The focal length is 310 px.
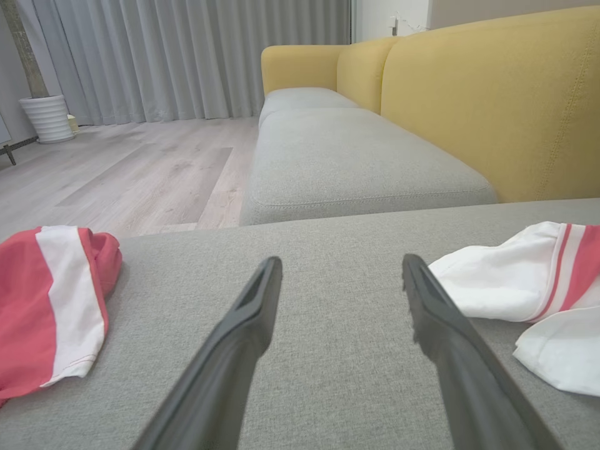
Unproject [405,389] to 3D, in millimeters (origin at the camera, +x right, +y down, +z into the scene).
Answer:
(71, 112, 193)

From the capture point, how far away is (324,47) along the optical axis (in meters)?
2.585

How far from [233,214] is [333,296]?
3.678 feet

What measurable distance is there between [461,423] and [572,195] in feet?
2.413

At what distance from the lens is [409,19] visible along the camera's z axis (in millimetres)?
1813

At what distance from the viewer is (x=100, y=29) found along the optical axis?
321.4cm

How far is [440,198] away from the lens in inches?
23.59

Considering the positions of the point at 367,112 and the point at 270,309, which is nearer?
the point at 270,309

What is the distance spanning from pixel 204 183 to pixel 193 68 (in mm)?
2301

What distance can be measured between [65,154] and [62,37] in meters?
1.631

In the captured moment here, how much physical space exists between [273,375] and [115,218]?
1.406 meters

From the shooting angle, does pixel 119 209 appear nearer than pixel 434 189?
No

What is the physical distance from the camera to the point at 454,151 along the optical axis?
2.787 ft

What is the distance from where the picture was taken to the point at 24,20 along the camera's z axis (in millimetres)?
2940

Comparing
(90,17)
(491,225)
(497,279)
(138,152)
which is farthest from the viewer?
(90,17)

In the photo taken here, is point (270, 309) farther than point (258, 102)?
No

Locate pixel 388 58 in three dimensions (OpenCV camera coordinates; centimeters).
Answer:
(40.7, -76.8, 138.3)

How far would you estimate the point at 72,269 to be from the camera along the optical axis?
0.944 feet

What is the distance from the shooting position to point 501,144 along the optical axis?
2.146 feet

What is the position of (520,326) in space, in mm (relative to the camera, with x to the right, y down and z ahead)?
(179, 83, 222)

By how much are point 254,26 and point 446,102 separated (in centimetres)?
304.9

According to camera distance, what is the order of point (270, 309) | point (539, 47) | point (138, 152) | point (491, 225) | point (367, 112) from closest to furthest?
point (270, 309) → point (491, 225) → point (539, 47) → point (367, 112) → point (138, 152)

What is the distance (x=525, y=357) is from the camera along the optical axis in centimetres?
19.2
